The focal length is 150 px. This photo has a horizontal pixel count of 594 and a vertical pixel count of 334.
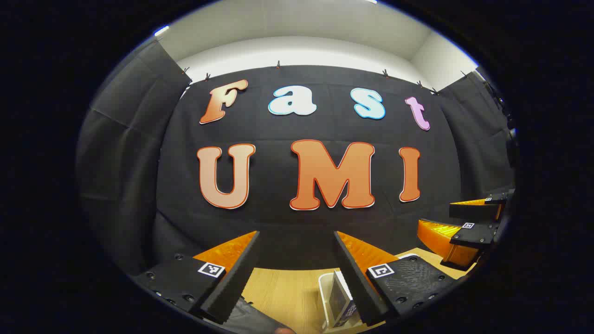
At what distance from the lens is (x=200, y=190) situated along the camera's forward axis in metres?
0.50

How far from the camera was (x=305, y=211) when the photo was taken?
18.73 inches

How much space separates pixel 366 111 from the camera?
1.675 ft

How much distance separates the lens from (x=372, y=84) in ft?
1.75

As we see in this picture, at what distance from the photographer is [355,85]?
0.53 m

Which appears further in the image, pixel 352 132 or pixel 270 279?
pixel 352 132

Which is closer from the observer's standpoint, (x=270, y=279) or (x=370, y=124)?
(x=270, y=279)

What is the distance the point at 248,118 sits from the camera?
52.2 cm

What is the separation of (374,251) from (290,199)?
1.327 feet

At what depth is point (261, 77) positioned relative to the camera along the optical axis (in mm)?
539

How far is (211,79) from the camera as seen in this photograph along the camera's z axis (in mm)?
547

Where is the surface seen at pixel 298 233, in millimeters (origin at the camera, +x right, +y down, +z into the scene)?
(10, 246, 470)

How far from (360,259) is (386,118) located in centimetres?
63.7

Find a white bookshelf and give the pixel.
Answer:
(325, 296)

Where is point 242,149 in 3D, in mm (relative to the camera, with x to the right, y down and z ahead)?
(-186, -84, 497)

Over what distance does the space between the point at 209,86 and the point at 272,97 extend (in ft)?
1.21

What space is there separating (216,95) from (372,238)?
0.96 m

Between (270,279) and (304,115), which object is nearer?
(270,279)

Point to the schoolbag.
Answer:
[253,317]
